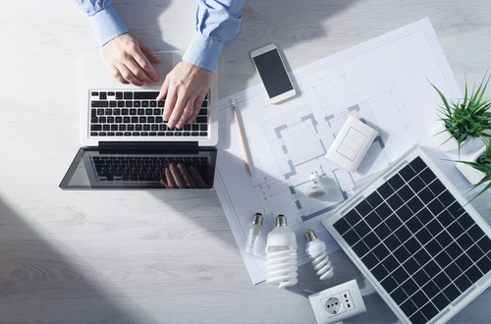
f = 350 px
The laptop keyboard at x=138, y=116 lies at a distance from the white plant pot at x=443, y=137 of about 70.5 centimetres.
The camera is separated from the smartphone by 84.7 centimetres.
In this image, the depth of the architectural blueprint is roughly 85.0 centimetres.
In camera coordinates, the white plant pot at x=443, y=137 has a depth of 82.3 centimetres.
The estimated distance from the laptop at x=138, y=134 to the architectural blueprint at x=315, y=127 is 41.4 centimetres.
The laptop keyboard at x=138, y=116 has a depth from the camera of 81.3 centimetres.
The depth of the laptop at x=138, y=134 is 80.9 centimetres.
